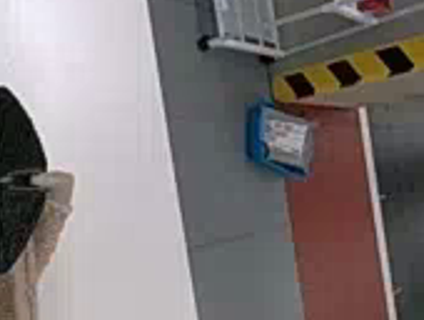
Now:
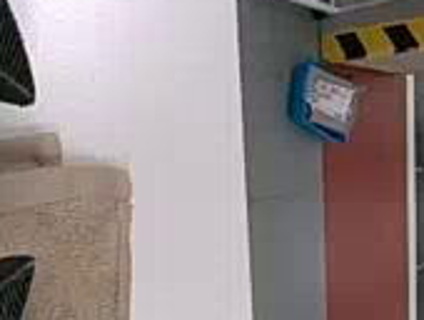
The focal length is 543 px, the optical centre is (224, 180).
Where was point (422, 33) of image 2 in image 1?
[363, 67]
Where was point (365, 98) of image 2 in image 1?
[320, 133]
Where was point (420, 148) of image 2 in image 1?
[381, 177]
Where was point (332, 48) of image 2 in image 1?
[283, 89]
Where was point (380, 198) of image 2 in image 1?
[348, 227]
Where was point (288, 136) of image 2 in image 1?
[247, 176]
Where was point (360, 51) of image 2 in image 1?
[308, 89]
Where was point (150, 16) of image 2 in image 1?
[78, 55]
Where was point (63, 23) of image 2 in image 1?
[4, 64]
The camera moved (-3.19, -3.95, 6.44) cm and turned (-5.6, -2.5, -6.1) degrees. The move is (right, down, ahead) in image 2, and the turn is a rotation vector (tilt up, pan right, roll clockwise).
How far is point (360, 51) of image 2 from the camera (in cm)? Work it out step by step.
In image 1: (308, 89)
Lens distortion: small
Without the rotation = (308, 89) rotated by (5.6, 2.5, 6.1) degrees = (347, 44)
Shift in x = 347 - 360 = -13 px
Pixels from centre = 347 - 224 = 123 px
Depth = (focal length * move right - pixels from centre * move ahead) / shift = (543 * (-3.19) - 123 * 6.44) / (-13) = (-1732.17 - 792.12) / (-13) = -2524.29 / (-13) = 194.2 cm
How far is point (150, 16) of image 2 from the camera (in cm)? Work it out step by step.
In image 1: (78, 55)
Lens distortion: small
Without the rotation = (78, 55) rotated by (5.6, 2.5, 6.1) degrees = (116, -15)
Shift in x = 116 - 150 = -34 px
Pixels from centre = 116 - 224 = -108 px
Depth = (focal length * move right - pixels from centre * move ahead) / shift = (543 * (-3.19) - (-108) * 6.44) / (-34) = (-1732.17 - (-695.52)) / (-34) = -1036.65 / (-34) = 30.5 cm
